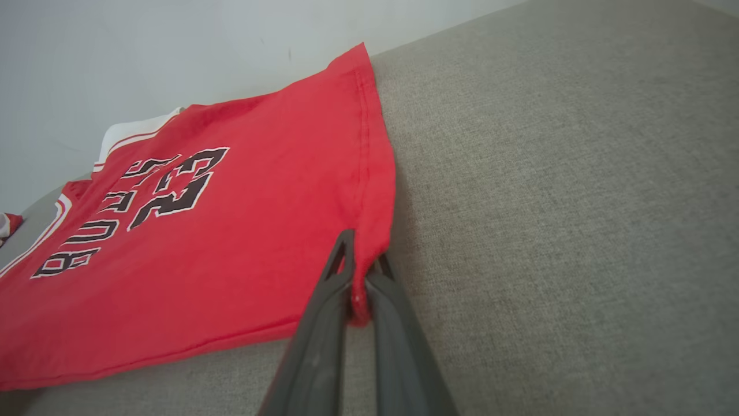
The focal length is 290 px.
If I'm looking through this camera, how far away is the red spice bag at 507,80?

No red spice bag in view

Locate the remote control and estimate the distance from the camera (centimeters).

Not found

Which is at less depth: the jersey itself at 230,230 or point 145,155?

The jersey itself at 230,230

